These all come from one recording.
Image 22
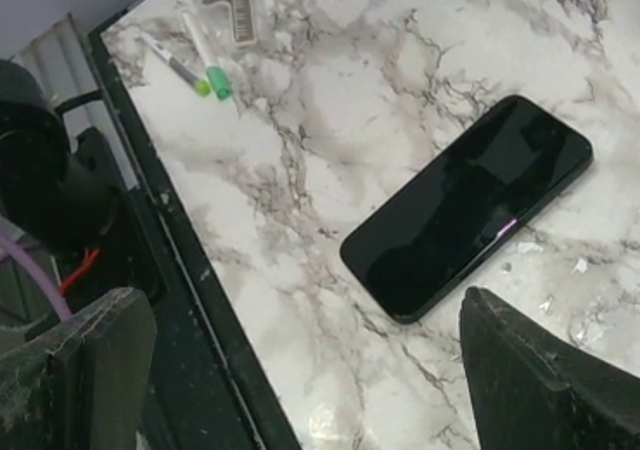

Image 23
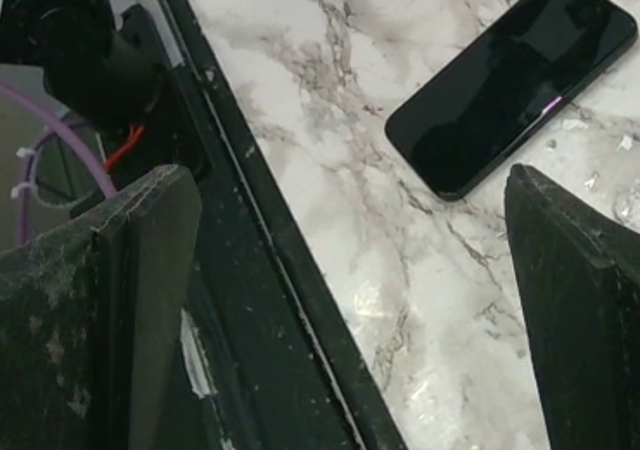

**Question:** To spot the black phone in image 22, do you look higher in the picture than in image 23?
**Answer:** no

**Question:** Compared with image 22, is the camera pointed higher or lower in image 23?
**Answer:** lower

